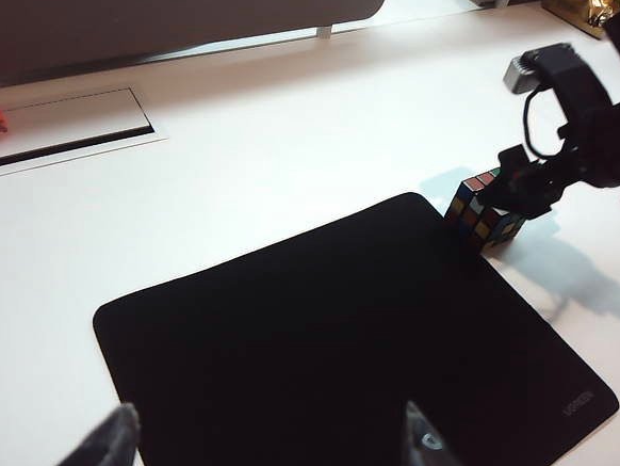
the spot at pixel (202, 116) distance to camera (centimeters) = 59.6
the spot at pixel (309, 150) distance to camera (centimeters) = 58.2
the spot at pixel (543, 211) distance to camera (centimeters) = 39.7
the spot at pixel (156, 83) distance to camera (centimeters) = 62.5
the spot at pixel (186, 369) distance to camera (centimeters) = 38.5
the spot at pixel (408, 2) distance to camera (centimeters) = 88.7
